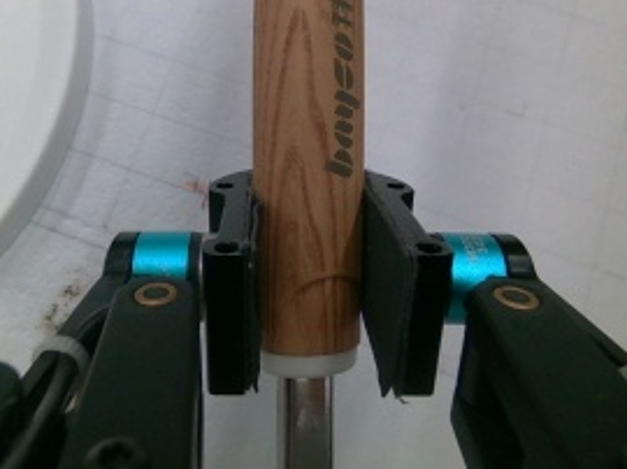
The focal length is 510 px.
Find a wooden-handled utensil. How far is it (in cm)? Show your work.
Position in the image: (305, 131)
Edges: (254, 143), (363, 143)
Size in pixels = 363 - 254 = 109 px
Physical size ≈ 2.0 cm
Distance = focal length * physical size / size in pixels = 510 * 2.0 / 109 = 9.4 cm
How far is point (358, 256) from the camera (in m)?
0.09
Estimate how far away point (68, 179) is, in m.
0.16
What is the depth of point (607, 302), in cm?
14.8
